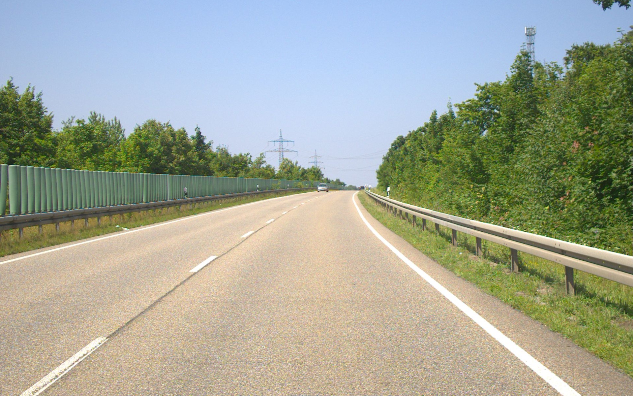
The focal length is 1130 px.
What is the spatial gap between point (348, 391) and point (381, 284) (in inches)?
329

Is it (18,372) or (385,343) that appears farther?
(385,343)

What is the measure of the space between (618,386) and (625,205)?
705 inches

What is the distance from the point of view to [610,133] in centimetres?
3107

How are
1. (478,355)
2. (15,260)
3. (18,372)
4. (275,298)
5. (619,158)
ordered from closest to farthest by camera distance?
1. (18,372)
2. (478,355)
3. (275,298)
4. (15,260)
5. (619,158)

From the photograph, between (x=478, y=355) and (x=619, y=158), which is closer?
(x=478, y=355)

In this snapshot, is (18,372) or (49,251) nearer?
(18,372)

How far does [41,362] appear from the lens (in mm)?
9388

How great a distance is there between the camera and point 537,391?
26.5 feet

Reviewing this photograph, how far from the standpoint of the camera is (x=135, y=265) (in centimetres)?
1984

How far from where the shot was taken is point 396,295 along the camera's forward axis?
1490 cm

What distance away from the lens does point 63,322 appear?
12046mm

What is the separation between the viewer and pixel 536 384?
27.8ft

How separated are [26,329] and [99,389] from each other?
3502mm

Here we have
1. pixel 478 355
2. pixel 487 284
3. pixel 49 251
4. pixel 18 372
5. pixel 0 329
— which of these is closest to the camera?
pixel 18 372

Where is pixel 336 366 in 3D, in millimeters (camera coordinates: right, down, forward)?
(181, 1388, 9148)

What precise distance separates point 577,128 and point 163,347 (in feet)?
63.8

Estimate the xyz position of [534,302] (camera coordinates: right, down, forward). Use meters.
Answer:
(2.68, 1.31, 13.75)

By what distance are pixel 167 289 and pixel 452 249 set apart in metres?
10.8

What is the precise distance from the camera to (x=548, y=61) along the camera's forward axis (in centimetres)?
4446

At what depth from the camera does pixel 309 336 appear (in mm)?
10943

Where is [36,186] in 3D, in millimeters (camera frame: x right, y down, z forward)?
(-7087, -179, 28769)

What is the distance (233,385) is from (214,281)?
866 centimetres
